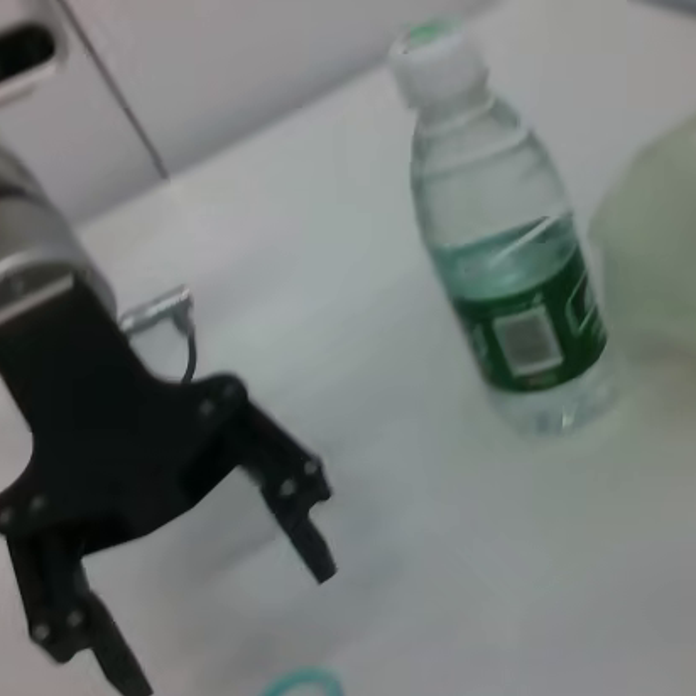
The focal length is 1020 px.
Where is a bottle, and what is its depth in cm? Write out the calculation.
Position in the image: (490, 201)
Edge pixels: (432, 255), (567, 198)
Apparent size = √((567 − 432)² + (255 − 198)²) = 147 px
True size ≈ 5.6 cm
Depth = focal length × true size / apparent size = 1020 × 5.6 / 147 = 38.9 cm
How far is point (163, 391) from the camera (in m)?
0.334
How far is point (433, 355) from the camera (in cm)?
52.4
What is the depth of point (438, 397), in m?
0.499
